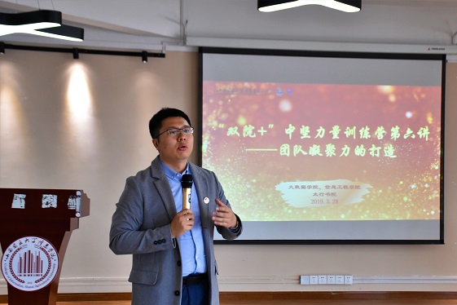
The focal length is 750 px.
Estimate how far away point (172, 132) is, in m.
3.308
